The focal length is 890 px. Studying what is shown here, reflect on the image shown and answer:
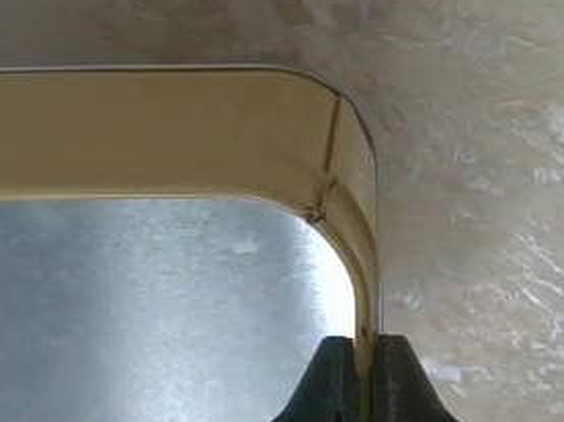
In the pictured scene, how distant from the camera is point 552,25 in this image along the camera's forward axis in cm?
19.9

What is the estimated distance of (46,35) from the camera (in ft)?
0.814

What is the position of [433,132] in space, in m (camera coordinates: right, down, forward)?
(0.039, -0.020, 0.225)

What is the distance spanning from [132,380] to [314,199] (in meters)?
0.101

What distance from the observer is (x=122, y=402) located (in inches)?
8.22

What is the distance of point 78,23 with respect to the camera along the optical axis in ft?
0.794

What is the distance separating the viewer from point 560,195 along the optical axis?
0.224 metres

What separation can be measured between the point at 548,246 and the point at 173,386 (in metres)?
0.105

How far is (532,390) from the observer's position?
10.55 inches

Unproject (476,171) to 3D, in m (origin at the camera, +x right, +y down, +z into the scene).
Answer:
(0.051, -0.010, 0.228)

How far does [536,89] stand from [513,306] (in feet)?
0.229

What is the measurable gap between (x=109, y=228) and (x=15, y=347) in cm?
4.0

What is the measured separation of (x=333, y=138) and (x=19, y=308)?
9.9 centimetres

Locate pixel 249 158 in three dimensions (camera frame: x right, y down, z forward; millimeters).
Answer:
(-4, -7, 129)

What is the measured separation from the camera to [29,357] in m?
0.207

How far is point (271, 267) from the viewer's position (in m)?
0.186

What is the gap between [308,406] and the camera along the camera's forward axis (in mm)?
107
